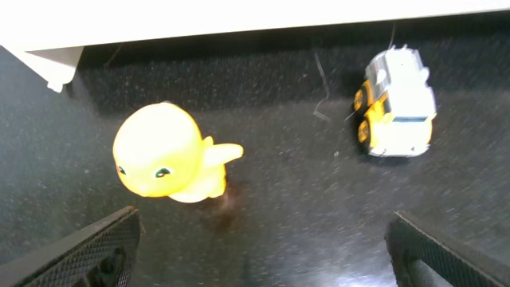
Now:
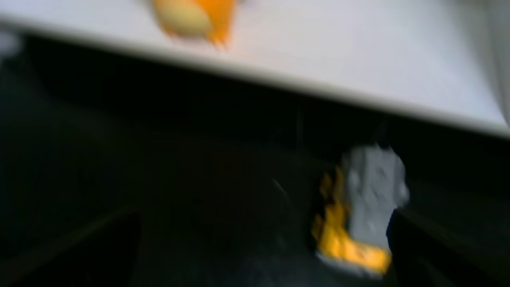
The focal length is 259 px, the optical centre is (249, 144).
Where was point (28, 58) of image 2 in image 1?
[89, 85]
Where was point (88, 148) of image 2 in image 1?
hidden
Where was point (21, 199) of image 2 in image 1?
hidden
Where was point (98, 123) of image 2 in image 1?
hidden
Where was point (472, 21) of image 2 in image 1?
out of view
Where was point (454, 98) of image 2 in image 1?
out of view
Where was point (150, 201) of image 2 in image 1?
hidden
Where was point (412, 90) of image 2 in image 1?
out of view
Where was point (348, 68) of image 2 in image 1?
out of view
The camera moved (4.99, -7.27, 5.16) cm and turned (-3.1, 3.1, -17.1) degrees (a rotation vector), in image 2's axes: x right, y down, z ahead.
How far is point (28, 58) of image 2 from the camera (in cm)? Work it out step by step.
In image 1: (89, 85)
Lens distortion: small
Corrected for the turn = (89, 85) rotated by (3.1, -3.1, 17.1) degrees = (94, 19)
Disparity in x = 94 − 28 = 66 px
Pixels from centre = 94 − 249 = -155 px
Depth = (focal length × move right − pixels from centre × move ahead) ÷ disparity = (259 × 4.99 − (-155) × 5.16) ÷ 66 = (1292.41 − (-799.8)) ÷ 66 = 2092.21 ÷ 66 = 31.7 cm
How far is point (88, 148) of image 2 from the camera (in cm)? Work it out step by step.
In image 1: hidden, so can't triangulate
Estimated depth ≈ 27.4 cm
